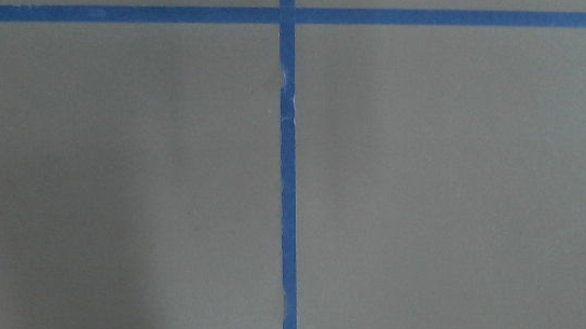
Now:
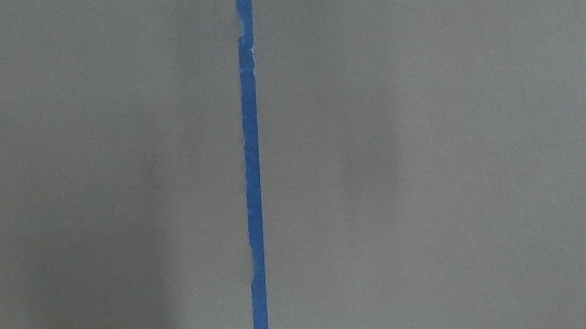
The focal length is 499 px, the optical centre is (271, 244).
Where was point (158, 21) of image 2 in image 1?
[203, 67]
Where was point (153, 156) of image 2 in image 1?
[194, 199]
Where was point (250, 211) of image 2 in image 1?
[285, 254]
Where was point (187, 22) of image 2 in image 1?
[231, 69]
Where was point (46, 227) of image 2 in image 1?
[87, 264]
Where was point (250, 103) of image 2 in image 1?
[289, 150]
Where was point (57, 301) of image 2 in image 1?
out of view
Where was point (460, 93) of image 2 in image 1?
[486, 148]
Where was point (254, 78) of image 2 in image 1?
[294, 127]
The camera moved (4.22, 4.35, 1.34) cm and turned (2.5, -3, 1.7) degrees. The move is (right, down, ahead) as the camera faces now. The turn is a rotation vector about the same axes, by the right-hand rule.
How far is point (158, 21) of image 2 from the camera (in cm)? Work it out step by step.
Match in image 1: (203, 67)
Lens distortion: small
Without the rotation = (203, 67) rotated by (-2.5, 3, -1.7) degrees = (225, 94)
Disparity in y = 94 - 21 = 73 px
Pixels from centre = 94 - 244 = -150 px
Depth = (focal length × move down - pixels from centre × move ahead) / disparity = (499 × 4.35 - (-150) × 1.34) / 73 = (2170.65 - (-201)) / 73 = 2371.65 / 73 = 32.5 cm
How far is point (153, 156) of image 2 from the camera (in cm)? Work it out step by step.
Match in image 1: (194, 199)
Lens distortion: small
Without the rotation = (194, 199) rotated by (-2.5, 3, -1.7) degrees = (220, 223)
Disparity in x = 220 - 153 = 67 px
Pixels from centre = 220 - 271 = -51 px
Depth = (focal length × move right - pixels from centre × move ahead) / disparity = (499 × 4.22 - (-51) × 1.34) / 67 = (2105.78 - (-68.34)) / 67 = 2174.12 / 67 = 32.4 cm
